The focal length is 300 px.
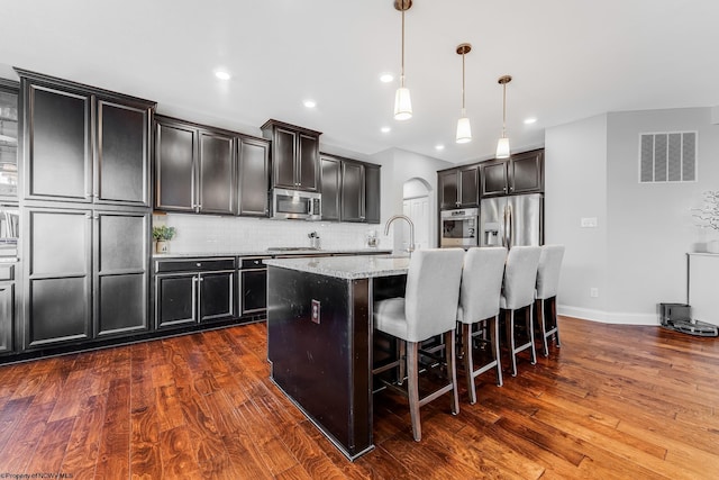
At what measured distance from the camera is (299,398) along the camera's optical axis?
72.0 inches

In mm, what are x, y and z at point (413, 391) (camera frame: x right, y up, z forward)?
(283, -787, 1535)

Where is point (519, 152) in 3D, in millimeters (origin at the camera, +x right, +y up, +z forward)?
(2736, 1498, 5059)

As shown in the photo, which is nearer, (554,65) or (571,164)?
(554,65)

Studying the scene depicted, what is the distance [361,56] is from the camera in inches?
101

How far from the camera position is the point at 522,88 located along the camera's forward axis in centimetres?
310

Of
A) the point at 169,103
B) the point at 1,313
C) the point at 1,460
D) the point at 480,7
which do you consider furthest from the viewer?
the point at 169,103

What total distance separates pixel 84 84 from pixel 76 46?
0.60 m

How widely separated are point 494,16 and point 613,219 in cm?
309

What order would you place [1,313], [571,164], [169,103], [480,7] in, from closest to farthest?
[480,7]
[1,313]
[169,103]
[571,164]

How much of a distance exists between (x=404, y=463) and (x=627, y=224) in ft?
13.5

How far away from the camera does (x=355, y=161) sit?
5.21 meters

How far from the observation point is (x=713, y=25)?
217 centimetres

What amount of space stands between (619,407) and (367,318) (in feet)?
5.73

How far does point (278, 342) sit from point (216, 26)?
7.66ft

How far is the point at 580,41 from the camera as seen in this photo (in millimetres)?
2340

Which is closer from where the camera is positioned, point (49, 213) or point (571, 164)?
point (49, 213)

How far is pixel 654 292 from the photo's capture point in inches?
144

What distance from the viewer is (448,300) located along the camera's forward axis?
168 cm

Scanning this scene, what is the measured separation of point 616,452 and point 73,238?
4256 millimetres

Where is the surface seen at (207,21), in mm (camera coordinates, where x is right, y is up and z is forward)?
(-1092, 1563, 2123)

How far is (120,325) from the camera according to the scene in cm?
293

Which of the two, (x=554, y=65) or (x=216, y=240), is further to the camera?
(x=216, y=240)
